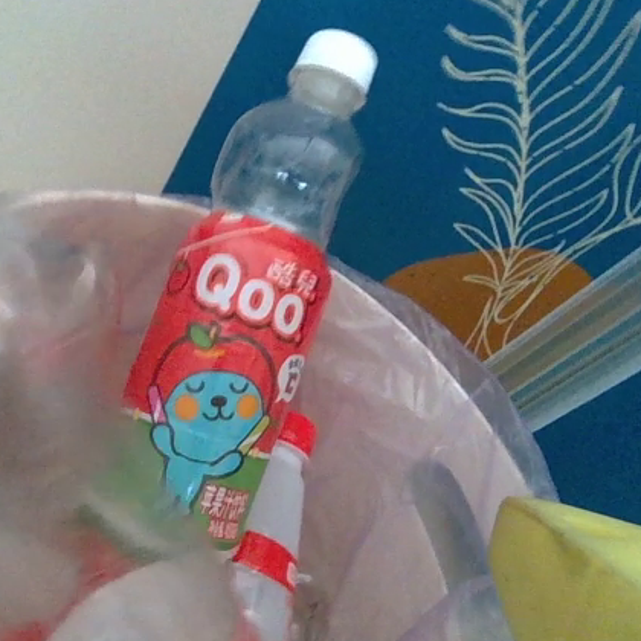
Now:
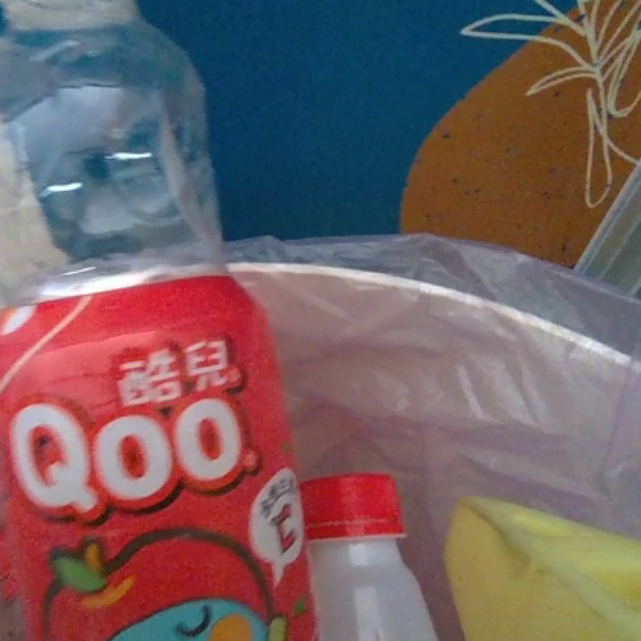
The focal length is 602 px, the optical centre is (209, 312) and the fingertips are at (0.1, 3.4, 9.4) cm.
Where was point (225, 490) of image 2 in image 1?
[283, 340]
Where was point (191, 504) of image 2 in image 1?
[267, 335]
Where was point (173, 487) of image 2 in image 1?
[265, 323]
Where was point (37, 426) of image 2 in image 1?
[220, 264]
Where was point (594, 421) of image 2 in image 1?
[441, 419]
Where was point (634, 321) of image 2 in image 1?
[481, 379]
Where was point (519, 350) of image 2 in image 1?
[425, 374]
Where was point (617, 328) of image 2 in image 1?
[471, 381]
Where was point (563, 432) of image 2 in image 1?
[426, 419]
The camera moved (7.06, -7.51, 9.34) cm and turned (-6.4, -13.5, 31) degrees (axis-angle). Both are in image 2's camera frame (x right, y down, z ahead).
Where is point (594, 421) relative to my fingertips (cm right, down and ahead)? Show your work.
In image 1: (441, 419)
Lens distortion: small
Corrected for the turn = (441, 419) rotated by (6.4, 13.5, -31) degrees = (624, 170)
Shift in y = 170 - 421 = -251 px
Pixels from centre = 170 - 312 = -142 px
Depth = (focal length * move down - pixels from centre * move ahead) / shift = (602 * (-7.51) - (-142) * 9.34) / (-251) = (-4521.02 - (-1326.28)) / (-251) = -3194.74 / (-251) = 12.7 cm
Right of the camera = (x - centre x) * depth / focal length = (594 - 209) * 12.7 / 602 = 8.1 cm
Down from the camera = (y - centre y) * depth / focal length = (421 - 312) * 12.7 / 602 = 2.3 cm
From the fingertips = (right, down, depth) - fingertips = (8.1, 2.3, 12.7) - (0.1, 3.4, 9.4) = (8.0, -1.1, 3.3) cm
Would the fingertips close on that exact spot? no
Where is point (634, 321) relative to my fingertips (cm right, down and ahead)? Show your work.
In image 1: (481, 379)
Lens distortion: small
Corrected for the turn = (481, 379) rotated by (6.4, 13.5, -31) degrees = (648, 104)
Shift in y = 104 - 321 = -217 px
Pixels from centre = 104 - 312 = -208 px
Depth = (focal length * move down - pixels from centre * move ahead) / shift = (602 * (-7.51) - (-208) * 9.34) / (-217) = (-4521.02 - (-1942.72)) / (-217) = -2578.3 / (-217) = 11.9 cm
Right of the camera = (x - centre x) * depth / focal length = (634 - 209) * 11.9 / 602 = 8.4 cm
Down from the camera = (y - centre y) * depth / focal length = (321 - 312) * 11.9 / 602 = 0.2 cm
From the fingertips = (right, down, depth) - fingertips = (8.4, 0.2, 11.9) - (0.1, 3.4, 9.4) = (8.3, -3.2, 2.5) cm
Would the fingertips close on that exact spot? no
